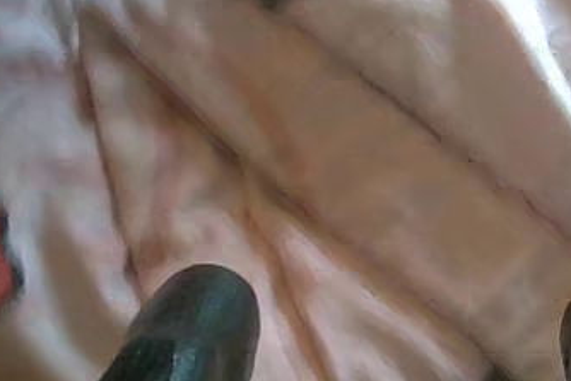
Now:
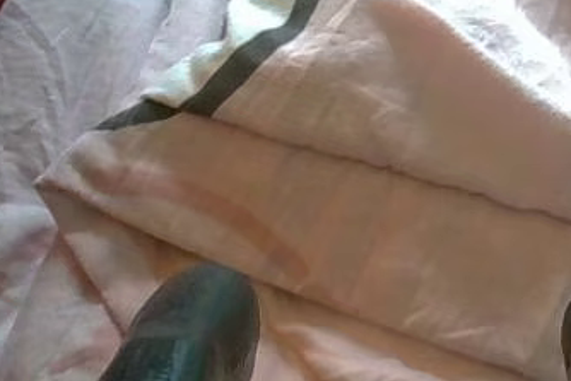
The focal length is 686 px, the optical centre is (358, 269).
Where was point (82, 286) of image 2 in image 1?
[82, 107]
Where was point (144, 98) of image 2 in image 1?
out of view
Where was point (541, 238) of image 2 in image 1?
[517, 218]
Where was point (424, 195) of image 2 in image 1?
[433, 146]
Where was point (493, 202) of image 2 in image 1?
[488, 173]
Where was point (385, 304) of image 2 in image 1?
[364, 226]
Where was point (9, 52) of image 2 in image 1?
out of view
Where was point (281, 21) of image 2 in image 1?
out of view
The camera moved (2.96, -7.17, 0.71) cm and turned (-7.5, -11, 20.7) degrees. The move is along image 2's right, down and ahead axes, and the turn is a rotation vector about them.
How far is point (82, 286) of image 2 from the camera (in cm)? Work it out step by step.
Same point in image 1: (82, 107)
Lens distortion: small
With the camera's turn undone = (82, 107) rotated by (7.5, 11, -20.7) degrees = (165, 107)
Parallax in y = 107 - 286 = -179 px
Pixels from centre = 107 - 269 = -162 px
Depth = (focal length * move down - pixels from centre * move ahead) / parallax = (686 * (-7.17) - (-162) * 0.71) / (-179) = (-4918.62 - (-115.02)) / (-179) = -4803.6 / (-179) = 26.8 cm
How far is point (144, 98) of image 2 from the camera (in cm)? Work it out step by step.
Same point in image 1: out of view, so can't triangulate
Depth by eye: about 26.4 cm
